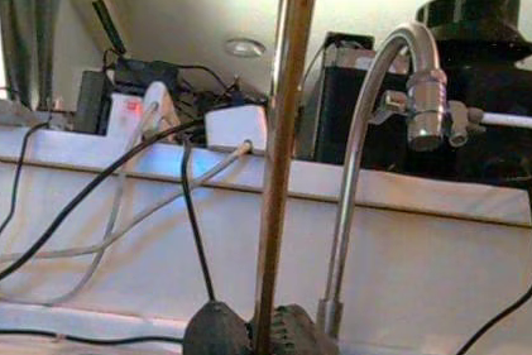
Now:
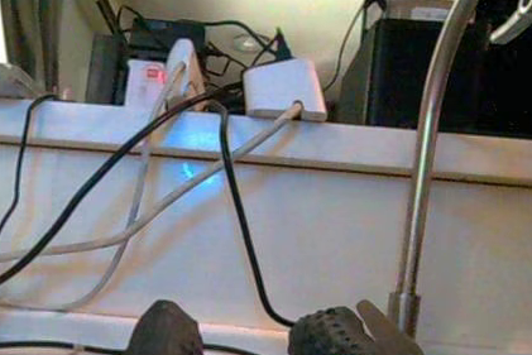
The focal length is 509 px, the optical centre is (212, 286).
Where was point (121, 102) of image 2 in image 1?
[105, 131]
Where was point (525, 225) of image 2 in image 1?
[436, 247]
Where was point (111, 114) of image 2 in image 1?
[96, 142]
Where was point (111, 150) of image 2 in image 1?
[94, 172]
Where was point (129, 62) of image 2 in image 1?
[112, 95]
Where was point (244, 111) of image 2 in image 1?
[205, 144]
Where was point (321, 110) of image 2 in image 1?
[266, 148]
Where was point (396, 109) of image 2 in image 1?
[339, 143]
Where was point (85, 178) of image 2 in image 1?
[71, 196]
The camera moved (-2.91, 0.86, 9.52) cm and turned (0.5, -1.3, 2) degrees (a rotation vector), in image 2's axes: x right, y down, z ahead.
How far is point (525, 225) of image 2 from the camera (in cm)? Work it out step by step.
Same point in image 1: (436, 247)
Lens distortion: small
Without the rotation = (436, 247) rotated by (-0.5, 1.3, -2) degrees = (448, 243)
Shift in x = 448 - 525 = -77 px
Pixels from centre = 448 - 212 = 236 px
Depth = (focal length * move right - pixels from centre * move ahead) / shift = (509 * (-2.91) - 236 * 9.52) / (-77) = (-1481.19 - 2246.72) / (-77) = -3727.91 / (-77) = 48.4 cm
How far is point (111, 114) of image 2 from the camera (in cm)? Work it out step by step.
Same point in image 1: (96, 142)
Lens distortion: small
Without the rotation = (96, 142) rotated by (-0.5, 1.3, -2) degrees = (104, 151)
Shift in y = 151 - 114 = 37 px
Pixels from centre = 151 - 286 = -135 px
Depth = (focal length * move down - pixels from centre * move ahead) / shift = (509 * 0.86 - (-135) * 9.52) / 37 = (437.74 - (-1285.2)) / 37 = 1722.94 / 37 = 46.6 cm
